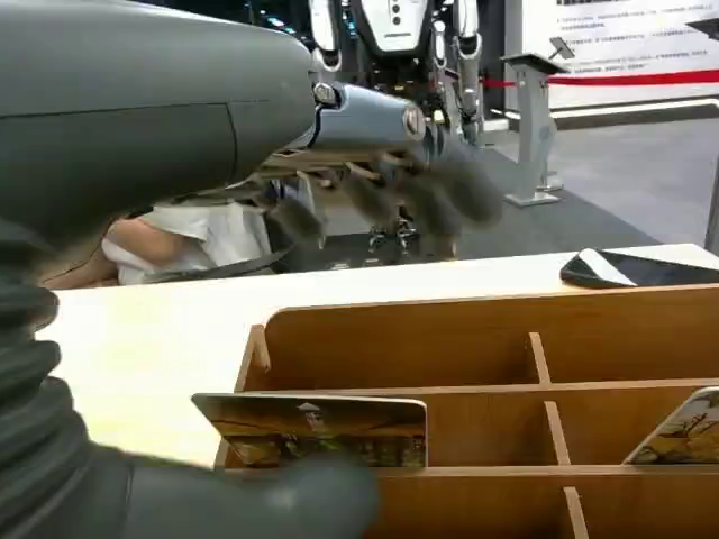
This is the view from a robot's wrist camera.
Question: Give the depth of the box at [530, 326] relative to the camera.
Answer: 6.8 inches

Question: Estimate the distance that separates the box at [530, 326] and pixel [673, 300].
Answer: 1.9 inches

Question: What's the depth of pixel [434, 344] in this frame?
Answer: 7.1 inches

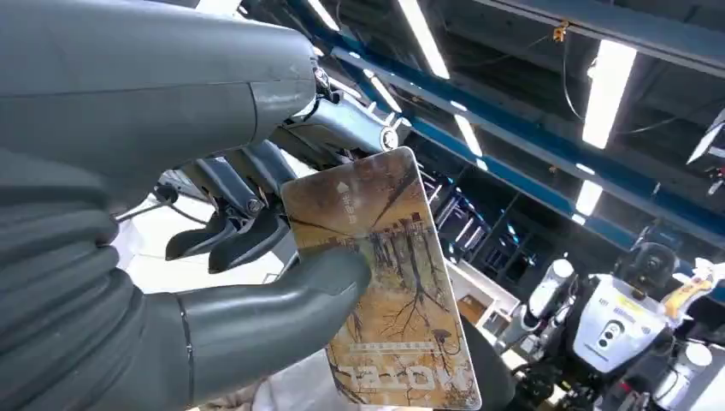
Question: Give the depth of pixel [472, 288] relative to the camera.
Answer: 118.0 inches

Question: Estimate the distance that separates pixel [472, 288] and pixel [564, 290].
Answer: 45.0 inches

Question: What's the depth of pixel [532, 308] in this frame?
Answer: 74.4 inches

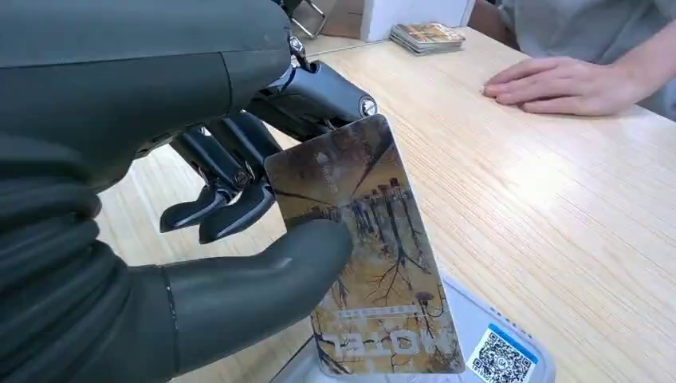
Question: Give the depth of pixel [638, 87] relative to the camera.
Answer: 15.4 inches

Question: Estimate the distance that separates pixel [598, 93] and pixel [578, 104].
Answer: 0.9 inches

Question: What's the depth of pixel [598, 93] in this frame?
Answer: 15.4 inches

